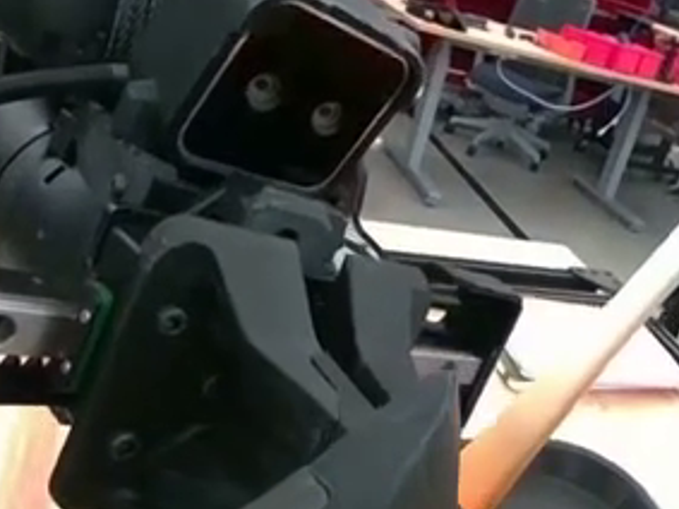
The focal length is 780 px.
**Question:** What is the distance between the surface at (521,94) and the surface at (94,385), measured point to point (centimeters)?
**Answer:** Somewhere around 461.7 cm.

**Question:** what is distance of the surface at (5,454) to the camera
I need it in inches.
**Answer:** It's about 19.0 in away.

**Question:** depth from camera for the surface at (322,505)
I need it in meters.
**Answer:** Approximately 0.067 m.

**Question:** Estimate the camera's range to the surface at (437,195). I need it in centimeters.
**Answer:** Maybe 367.6 cm.

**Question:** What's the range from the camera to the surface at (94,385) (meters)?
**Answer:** Approximately 0.147 m.

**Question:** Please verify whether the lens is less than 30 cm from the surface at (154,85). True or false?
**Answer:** True.

